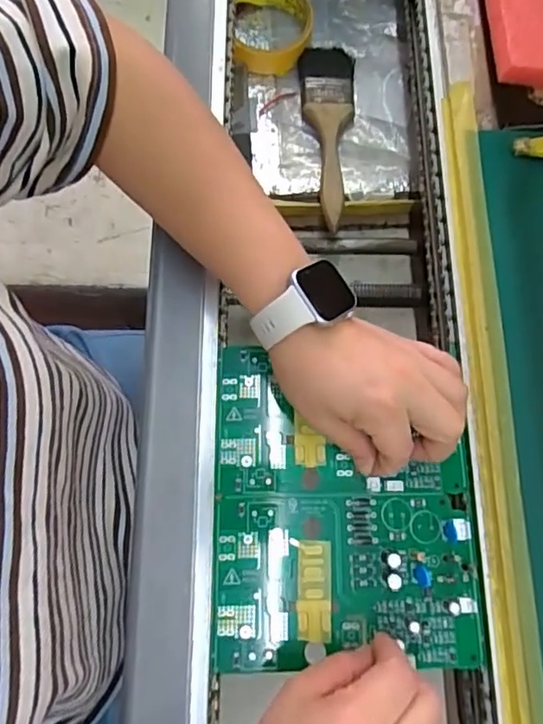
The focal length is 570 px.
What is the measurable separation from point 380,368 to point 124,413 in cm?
20.5

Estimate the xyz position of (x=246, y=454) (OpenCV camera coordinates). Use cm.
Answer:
(-1.5, 5.7, 37.5)

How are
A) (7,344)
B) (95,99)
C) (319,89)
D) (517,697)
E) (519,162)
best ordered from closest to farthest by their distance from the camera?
(7,344), (95,99), (517,697), (519,162), (319,89)

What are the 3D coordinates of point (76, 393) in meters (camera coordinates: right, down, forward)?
(-0.110, 0.016, 0.332)

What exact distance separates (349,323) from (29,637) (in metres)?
0.217

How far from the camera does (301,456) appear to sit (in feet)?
1.238

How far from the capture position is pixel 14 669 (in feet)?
0.831

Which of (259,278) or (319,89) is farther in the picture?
(319,89)

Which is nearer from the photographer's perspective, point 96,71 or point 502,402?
point 96,71

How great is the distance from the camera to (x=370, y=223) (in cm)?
50.7

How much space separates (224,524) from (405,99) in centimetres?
40.8

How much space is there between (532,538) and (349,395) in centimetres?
15.3

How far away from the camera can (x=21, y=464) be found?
269 mm

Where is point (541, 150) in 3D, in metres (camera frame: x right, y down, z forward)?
(0.201, -0.158, 0.405)

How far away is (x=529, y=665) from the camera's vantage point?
34.1 centimetres

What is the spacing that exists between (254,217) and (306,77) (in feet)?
0.841

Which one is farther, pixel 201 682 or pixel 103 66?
pixel 201 682

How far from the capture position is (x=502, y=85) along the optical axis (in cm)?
40.1

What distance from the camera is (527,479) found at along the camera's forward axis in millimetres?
366

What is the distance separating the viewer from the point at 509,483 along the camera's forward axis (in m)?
0.358

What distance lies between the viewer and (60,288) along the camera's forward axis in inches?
25.02

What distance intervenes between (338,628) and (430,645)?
55 mm

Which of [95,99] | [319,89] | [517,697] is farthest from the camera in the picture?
[319,89]
